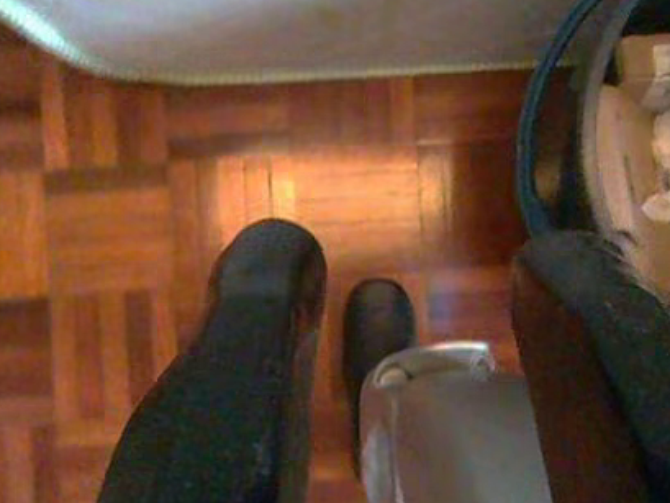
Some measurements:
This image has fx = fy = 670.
How far does the surface at (408, 5) lie from the point of view of this shot?
a. 259 millimeters
b. 1364 millimeters
c. 451 millimeters
d. 784 millimeters
c. 451 millimeters
Give the 3D distance separating the surface at (521, 164) and the surface at (244, 266).
a. 928 millimeters
b. 379 millimeters
c. 593 millimeters
d. 1451 millimeters
b. 379 millimeters
Where along the depth axis is the surface at (172, 105), counting from the camera?
a. 2816 millimeters
b. 1327 millimeters
c. 625 millimeters
d. 295 millimeters
c. 625 millimeters
Let me know the depth of the surface at (389, 99).
a. 1098 millimeters
b. 620 millimeters
b. 620 millimeters
Kindly provide the distance between the surface at (408, 5) and the surface at (264, 107).
a. 213 millimeters
b. 127 millimeters
a. 213 millimeters
Estimate the camera's range to the surface at (67, 33).
a. 172 millimeters
b. 288 millimeters
c. 482 millimeters
c. 482 millimeters
What distance separates the surface at (244, 266) from the camera?
a. 131 millimeters
b. 87 millimeters
b. 87 millimeters
